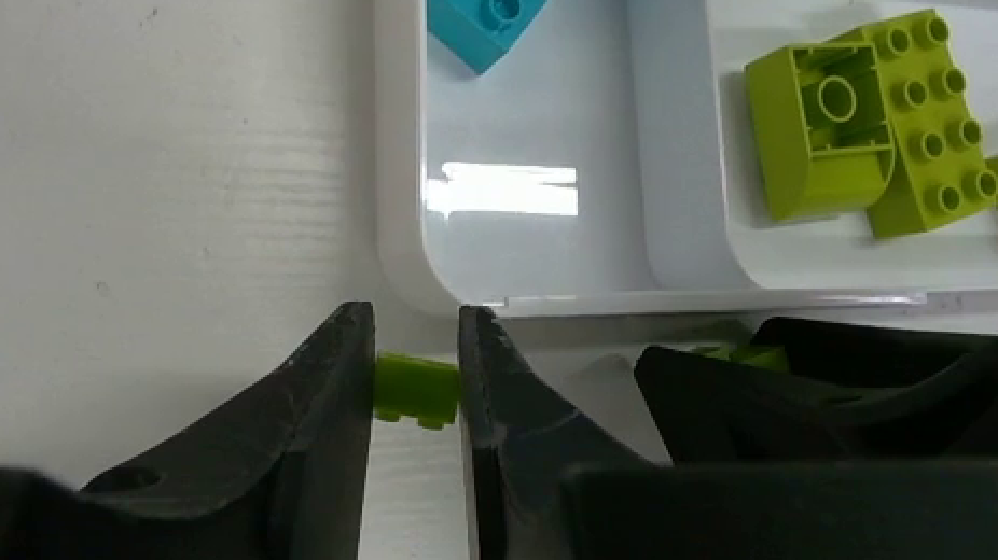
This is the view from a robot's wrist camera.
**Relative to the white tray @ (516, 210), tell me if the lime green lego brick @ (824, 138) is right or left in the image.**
right

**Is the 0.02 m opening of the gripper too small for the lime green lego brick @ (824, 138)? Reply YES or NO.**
YES

